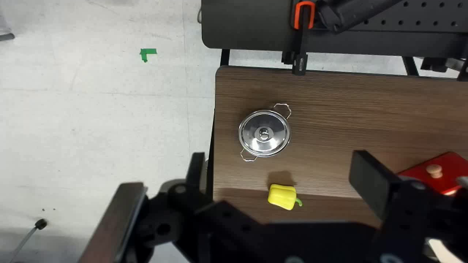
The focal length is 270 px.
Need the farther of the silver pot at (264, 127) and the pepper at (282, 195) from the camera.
the pepper
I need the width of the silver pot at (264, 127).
10.1 centimeters
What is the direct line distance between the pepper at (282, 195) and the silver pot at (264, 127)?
17.9 centimeters
